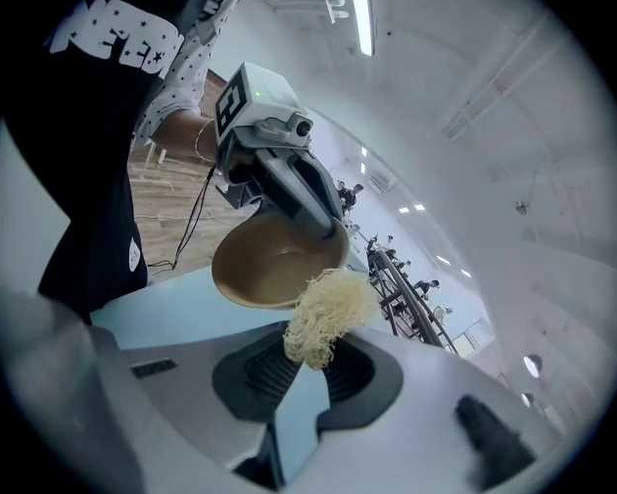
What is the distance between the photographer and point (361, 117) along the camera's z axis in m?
2.272

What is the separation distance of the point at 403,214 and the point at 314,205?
627.8 centimetres

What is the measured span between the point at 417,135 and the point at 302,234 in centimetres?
339.7

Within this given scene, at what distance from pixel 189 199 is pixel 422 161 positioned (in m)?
3.949

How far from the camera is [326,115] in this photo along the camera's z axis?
98.55 inches

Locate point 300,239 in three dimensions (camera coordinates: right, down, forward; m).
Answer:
(-0.009, -0.008, 0.166)

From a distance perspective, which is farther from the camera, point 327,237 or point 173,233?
point 173,233

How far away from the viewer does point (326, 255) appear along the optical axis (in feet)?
0.484

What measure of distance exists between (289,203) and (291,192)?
0.011 metres

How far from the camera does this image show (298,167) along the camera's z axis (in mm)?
166

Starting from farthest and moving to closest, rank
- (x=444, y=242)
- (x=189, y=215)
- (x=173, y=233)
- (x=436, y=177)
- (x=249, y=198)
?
1. (x=444, y=242)
2. (x=436, y=177)
3. (x=189, y=215)
4. (x=173, y=233)
5. (x=249, y=198)

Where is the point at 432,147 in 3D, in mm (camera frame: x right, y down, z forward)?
(2255, -1838, 1932)

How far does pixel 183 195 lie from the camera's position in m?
1.789

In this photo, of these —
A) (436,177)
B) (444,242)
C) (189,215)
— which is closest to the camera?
(189,215)

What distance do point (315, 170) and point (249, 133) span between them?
0.268ft

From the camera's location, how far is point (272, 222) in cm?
16.5

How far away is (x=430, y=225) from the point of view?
15.584ft

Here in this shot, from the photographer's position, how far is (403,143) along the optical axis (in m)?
2.133

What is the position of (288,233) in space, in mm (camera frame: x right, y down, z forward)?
(-23, -15, 168)

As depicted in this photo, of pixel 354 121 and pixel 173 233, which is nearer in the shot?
pixel 173 233

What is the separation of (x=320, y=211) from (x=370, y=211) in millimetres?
6127

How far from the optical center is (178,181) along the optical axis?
1.898m

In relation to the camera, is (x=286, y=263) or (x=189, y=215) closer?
(x=286, y=263)
